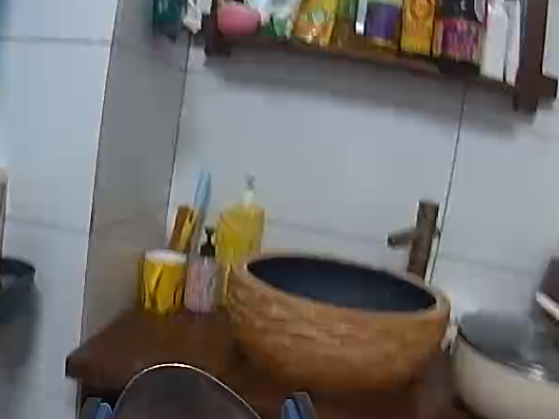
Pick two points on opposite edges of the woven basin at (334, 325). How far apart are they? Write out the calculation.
Real size: about 34.2 cm
Edges: (228, 310), (440, 340)
Size in pixels = sqrt((440 - 228)^2 + (340 - 310)^2) = 214 px
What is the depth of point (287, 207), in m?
1.22
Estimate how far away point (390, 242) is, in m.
1.04
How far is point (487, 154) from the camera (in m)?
1.09
